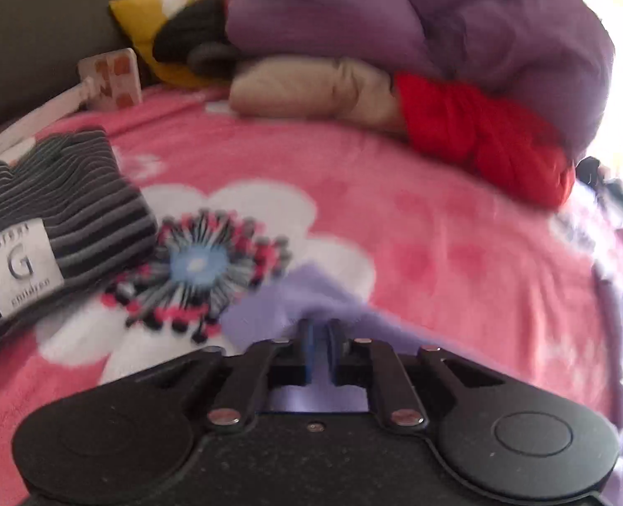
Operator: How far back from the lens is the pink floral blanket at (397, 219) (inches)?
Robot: 11.0
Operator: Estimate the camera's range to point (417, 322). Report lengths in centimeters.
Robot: 19.1
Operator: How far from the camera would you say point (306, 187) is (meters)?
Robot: 0.296
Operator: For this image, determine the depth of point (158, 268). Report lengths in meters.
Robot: 0.178
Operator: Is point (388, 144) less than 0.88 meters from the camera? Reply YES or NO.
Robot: YES
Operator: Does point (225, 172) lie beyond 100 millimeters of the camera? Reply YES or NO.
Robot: YES
